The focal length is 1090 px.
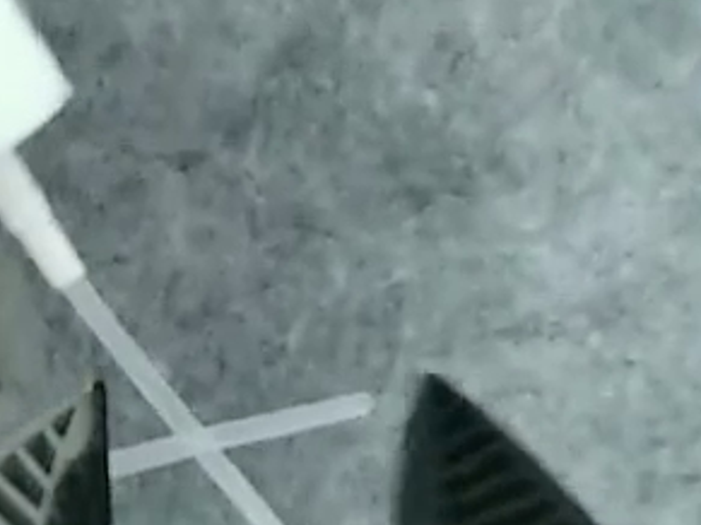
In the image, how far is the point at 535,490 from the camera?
0.11 meters

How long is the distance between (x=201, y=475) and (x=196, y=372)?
0.01 meters

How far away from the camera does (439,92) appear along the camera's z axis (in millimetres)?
126

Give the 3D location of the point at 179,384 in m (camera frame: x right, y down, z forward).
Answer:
(-0.020, 0.014, 0.126)

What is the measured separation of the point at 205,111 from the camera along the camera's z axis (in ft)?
0.40

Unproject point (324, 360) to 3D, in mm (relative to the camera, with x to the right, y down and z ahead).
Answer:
(-3, 12, 128)

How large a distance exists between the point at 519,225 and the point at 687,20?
29 millimetres

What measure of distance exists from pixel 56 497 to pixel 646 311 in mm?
72

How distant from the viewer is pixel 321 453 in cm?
13.0

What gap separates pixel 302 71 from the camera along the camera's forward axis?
4.84 inches

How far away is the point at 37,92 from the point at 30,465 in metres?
0.04

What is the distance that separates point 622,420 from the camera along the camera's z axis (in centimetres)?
13.4

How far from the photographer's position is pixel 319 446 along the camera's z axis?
13.0 cm

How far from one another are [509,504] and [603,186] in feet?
0.13

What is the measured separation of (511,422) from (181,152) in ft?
0.17

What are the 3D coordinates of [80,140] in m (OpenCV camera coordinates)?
(-0.030, -0.014, 0.121)

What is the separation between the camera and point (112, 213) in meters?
0.12

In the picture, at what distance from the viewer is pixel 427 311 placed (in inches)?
5.08
